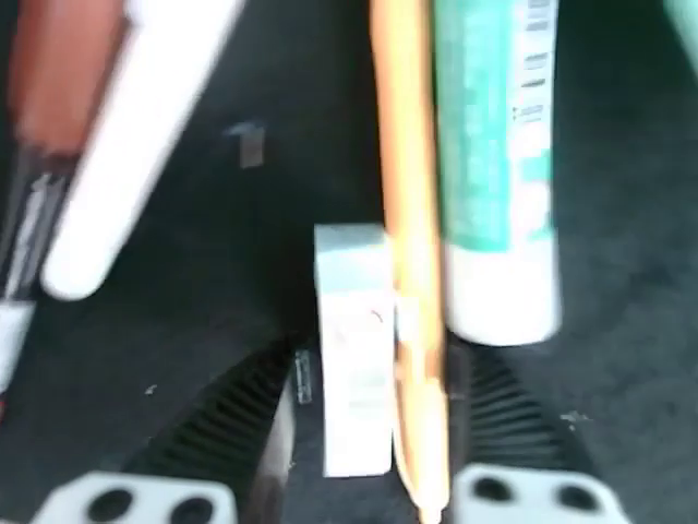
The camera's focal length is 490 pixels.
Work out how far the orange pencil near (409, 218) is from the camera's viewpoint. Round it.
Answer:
About 0.11 meters from the camera.
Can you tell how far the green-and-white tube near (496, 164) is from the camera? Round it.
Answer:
The green-and-white tube near (496, 164) sits about 0.10 meters away.
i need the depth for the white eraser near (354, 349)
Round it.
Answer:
It's 0.12 meters away.
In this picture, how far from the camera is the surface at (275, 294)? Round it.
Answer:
0.13 meters.
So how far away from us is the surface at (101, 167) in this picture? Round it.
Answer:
The camera is 0.11 meters from the surface at (101, 167).
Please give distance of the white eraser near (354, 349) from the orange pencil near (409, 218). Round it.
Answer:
Looks like 0.03 meters.
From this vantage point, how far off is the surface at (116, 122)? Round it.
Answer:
0.10 meters or so.
